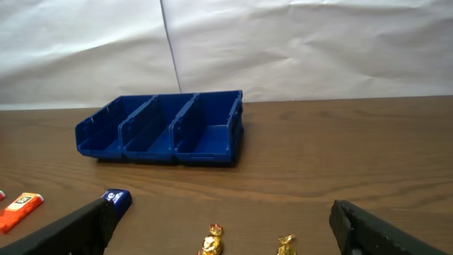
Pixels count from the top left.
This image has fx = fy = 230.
Gripper-frame vertical error to the orange box at x=29, y=200 (meters)? Format: JSON Count up as positive.
Answer: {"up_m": -0.195}
How far does the arm still need to advance before the fingertips are even with the orange box at x=29, y=200 (meters)? Format: JSON
Answer: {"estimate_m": 0.185}
How far is the blue tray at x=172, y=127 from my fingertips (meters)? Format: JSON
Answer: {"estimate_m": 0.300}
The orange box at x=29, y=200 left of the gripper? Format: JSON
Answer: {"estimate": true}
